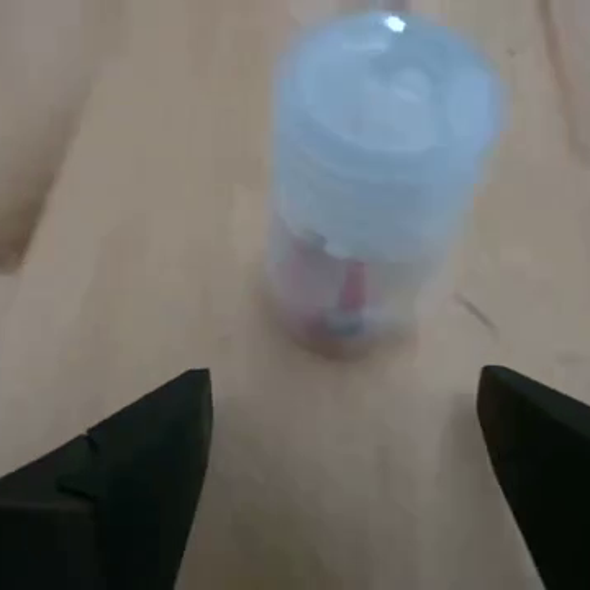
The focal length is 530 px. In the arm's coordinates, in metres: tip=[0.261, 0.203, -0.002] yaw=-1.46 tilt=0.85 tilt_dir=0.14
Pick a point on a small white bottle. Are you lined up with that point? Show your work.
Small white bottle: at (349, 107)
Spot straight below the gripper: (343, 395)
Error right in the image ≈ -0.001 m
Error up in the image ≈ 0.014 m
Image right, in the arm's axes = (cos(yaw), sin(yaw)) = (cos(-1.46), sin(-1.46)) = (0.111, -0.994)
Image up, in the arm's axes = (-sin(yaw), cos(yaw)) = (0.994, 0.111)
Move = error right × image right + error up × image up = -0.001 × (0.111, -0.994) + 0.014 × (0.994, 0.111) = (0.014, 0.003) m
Goal = tip + move = (0.261, 0.203) + (0.014, 0.003) = (0.275, 0.206) m
Length of the move = √(0.014² + 0.003²) = 0.014 m
Lined up (within 0.02 m)? 0.014 < 0.02, so yes
